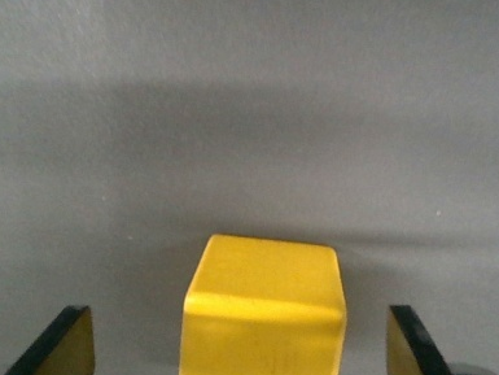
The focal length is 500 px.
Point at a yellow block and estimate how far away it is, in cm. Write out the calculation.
Location: (263, 326)
Opposite edges: (183, 330), (342, 350)
Apparent span = √((342 − 183)² + (350 − 330)²) = 160 px
Physical span ≈ 4.8 cm
Distance from the camera = focal length × physical span / apparent span = 500 × 4.8 / 160 = 15.0 cm
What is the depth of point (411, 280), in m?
0.199
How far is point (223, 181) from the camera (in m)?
0.195
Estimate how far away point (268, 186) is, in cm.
19.5
